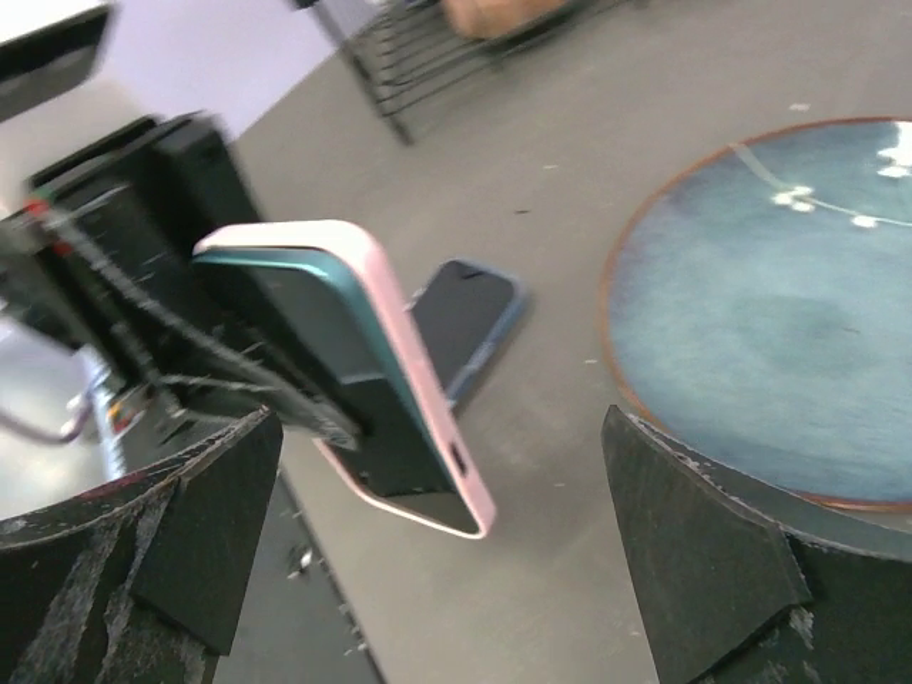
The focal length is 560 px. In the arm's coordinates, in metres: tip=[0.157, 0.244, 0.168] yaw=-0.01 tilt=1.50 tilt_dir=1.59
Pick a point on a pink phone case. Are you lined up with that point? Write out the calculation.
Pink phone case: at (349, 242)
Spot straight below the gripper: (580, 562)
Gap right in the image ≈ -0.014 m
Gap up in the image ≈ 0.043 m
Image right, in the arm's axes = (cos(yaw), sin(yaw)) = (cos(-0.01), sin(-0.01)) = (1.000, -0.010)
Image up, in the arm's axes = (-sin(yaw), cos(yaw)) = (0.010, 1.000)
Move = gap right * image right + gap up * image up = -0.014 * (1.000, -0.010) + 0.043 * (0.010, 1.000) = (-0.014, 0.043) m
Goal = tip + move = (0.157, 0.244) + (-0.014, 0.043) = (0.143, 0.287) m
Length of the move = sqrt((-0.014)^2 + 0.043^2) = 0.045 m
Lined up (within 0.02 m)? 0.045 >= 0.02, so no
